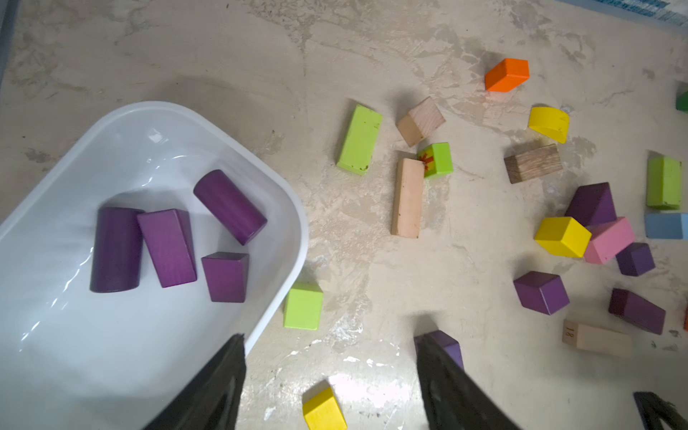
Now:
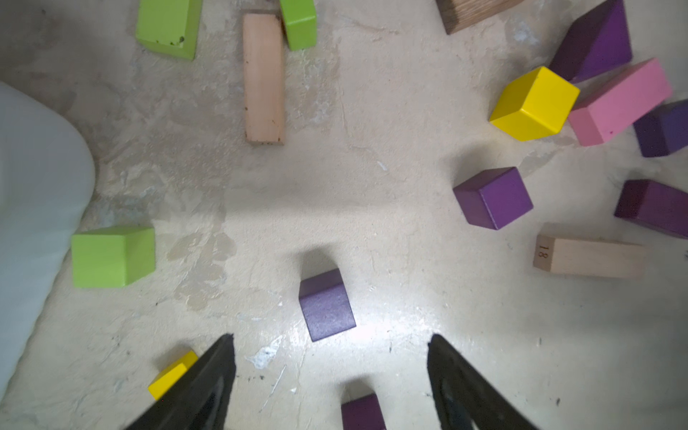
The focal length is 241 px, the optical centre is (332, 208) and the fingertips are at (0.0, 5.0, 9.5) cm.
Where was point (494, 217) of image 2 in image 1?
[548, 307]
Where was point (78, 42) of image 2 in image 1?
[291, 153]
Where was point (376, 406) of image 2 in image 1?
out of view
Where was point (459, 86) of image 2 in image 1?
[517, 215]
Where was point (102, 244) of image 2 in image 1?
[309, 298]
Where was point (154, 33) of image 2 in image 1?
[351, 161]
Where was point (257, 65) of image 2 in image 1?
[409, 189]
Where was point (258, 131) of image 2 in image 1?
[405, 230]
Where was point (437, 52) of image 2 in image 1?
[505, 192]
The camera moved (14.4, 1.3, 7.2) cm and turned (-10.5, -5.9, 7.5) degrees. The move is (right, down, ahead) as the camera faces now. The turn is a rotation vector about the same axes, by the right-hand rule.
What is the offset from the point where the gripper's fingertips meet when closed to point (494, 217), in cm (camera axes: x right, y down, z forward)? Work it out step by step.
In image 1: (548, 307)
Lens distortion: small
With the camera's turn undone = (548, 307) rotated by (10.5, 5.9, -7.5) degrees = (594, 235)
Disparity in x = 594 - 494 = 100 px
Pixels from centre = 594 - 332 = 262 px
Depth = (focal length · move right - pixels from centre · move ahead) / disparity = (241 · 14.4 - 262 · 7.2) / 100 = (3470.4 - 1886.4) / 100 = 1584 / 100 = 15.8 cm
Right of the camera = (x - centre x) · depth / focal length = (494 - 332) · 15.8 / 241 = 10.6 cm
Down from the camera = (y - centre y) · depth / focal length = (217 - 208) · 15.8 / 241 = 0.6 cm
From the fingertips = (right, down, depth) - fingertips = (10.6, 0.6, 15.8) - (0.0, 5.0, 9.5) = (10.6, -4.4, 6.3) cm
Between the fingers? no
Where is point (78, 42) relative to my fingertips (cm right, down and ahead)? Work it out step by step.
In image 1: (291, 153)
Lens distortion: small
With the camera's turn undone = (291, 153) rotated by (10.5, 5.9, -7.5) degrees = (304, 110)
Disparity in x = 304 - 78 = 226 px
Pixels from centre = 304 - 332 = -28 px
Depth = (focal length · move right - pixels from centre · move ahead) / disparity = (241 · 14.4 - (-28) · 7.2) / 226 = (3470.4 - (-201.6)) / 226 = 3672 / 226 = 16.2 cm
Right of the camera ≈ -17.2 cm
Down from the camera ≈ -10.6 cm
From the fingertips = (right, down, depth) - fingertips = (-17.2, -10.6, 16.2) - (0.0, 5.0, 9.5) = (-17.2, -15.6, 6.7) cm
Between the fingers? no
